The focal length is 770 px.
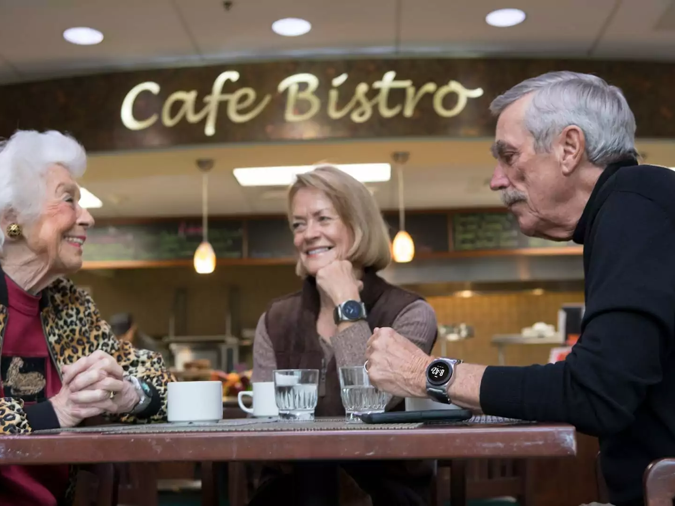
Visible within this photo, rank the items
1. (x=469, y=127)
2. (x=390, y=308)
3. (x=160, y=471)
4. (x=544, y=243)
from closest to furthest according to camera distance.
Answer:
(x=390, y=308) < (x=160, y=471) < (x=469, y=127) < (x=544, y=243)

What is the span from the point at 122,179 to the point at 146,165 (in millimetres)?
819

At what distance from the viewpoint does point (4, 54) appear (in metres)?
4.57

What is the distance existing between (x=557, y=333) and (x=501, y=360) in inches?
23.9

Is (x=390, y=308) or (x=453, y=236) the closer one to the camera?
(x=390, y=308)

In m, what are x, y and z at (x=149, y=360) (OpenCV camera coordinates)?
(-0.51, 0.29, 2.10)

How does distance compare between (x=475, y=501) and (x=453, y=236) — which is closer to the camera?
(x=475, y=501)

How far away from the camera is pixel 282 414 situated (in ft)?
5.40

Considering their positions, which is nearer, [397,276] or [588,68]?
[588,68]

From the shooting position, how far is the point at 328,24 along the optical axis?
4293 mm

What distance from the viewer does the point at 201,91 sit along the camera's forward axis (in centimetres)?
475

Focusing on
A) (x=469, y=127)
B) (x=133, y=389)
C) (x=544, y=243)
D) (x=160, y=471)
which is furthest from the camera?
(x=544, y=243)

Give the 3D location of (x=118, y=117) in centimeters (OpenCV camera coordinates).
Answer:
(-137, -84, 482)

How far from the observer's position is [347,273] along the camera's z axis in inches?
89.6

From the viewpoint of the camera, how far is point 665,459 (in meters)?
1.16

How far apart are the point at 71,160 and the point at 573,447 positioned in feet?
5.35

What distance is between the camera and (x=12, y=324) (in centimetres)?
192

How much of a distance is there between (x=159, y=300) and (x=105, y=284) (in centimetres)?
70

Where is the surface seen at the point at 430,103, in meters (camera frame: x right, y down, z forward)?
(0.56, -0.91, 4.71)

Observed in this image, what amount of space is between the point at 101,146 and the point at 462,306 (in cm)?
441

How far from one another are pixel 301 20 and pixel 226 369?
5.12m

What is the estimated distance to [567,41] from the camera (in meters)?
4.56

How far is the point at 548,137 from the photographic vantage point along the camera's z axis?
1.53m
